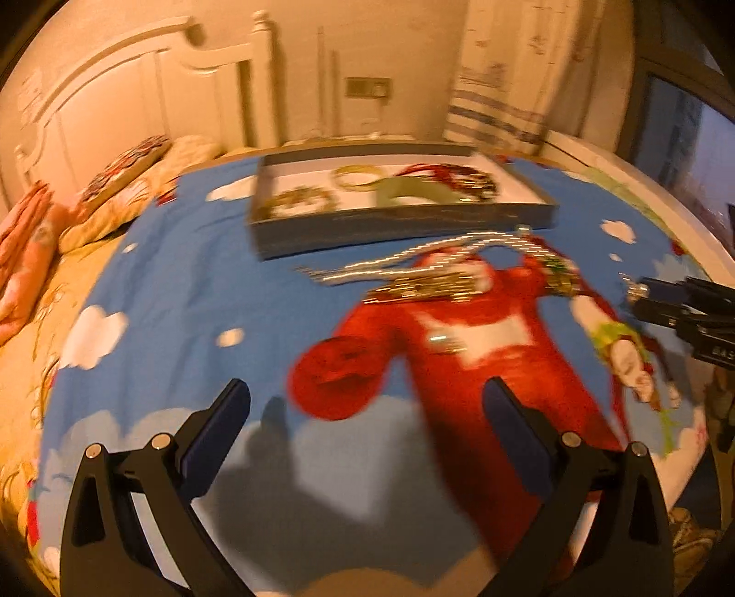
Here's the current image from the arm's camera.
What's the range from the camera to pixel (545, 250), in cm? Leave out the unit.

21.5

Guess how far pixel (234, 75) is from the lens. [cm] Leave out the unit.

67.8

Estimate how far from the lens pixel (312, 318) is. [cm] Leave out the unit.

16.7

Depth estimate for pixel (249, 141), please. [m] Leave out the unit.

0.903

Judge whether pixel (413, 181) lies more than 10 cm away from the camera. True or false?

true

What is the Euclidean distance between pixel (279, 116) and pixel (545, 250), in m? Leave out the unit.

1.059

